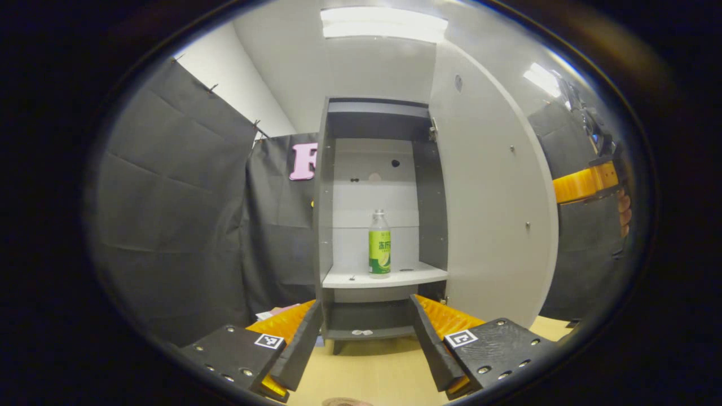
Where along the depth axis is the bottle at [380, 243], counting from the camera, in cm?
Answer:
The camera is 48 cm from the bottle at [380, 243].
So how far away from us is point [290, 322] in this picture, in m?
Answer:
Approximately 0.10 m.
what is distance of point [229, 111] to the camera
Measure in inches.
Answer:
It's about 35 in away.
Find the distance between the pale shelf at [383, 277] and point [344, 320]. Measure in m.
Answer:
Looks like 0.24 m.
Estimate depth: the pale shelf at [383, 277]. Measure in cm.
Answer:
Roughly 47 cm from the viewpoint.
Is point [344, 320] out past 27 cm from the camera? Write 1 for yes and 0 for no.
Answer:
1
